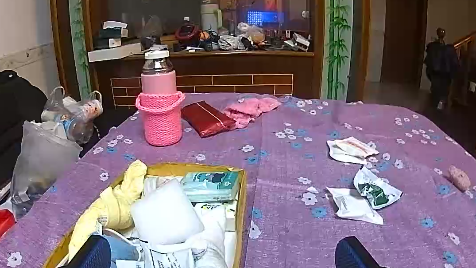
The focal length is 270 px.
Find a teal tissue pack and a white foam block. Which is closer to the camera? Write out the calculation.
Teal tissue pack: at (212, 185), depth ~ 33.8 cm
White foam block: at (165, 216), depth ~ 28.5 cm
Comparison: 28.5 < 33.8
Closer: white foam block
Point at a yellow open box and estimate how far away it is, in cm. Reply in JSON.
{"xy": [238, 242], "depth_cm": 25.2}
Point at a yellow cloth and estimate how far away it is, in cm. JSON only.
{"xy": [121, 202], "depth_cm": 30.7}
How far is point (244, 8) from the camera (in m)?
1.293
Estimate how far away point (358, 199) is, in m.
0.361
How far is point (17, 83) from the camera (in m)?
1.050
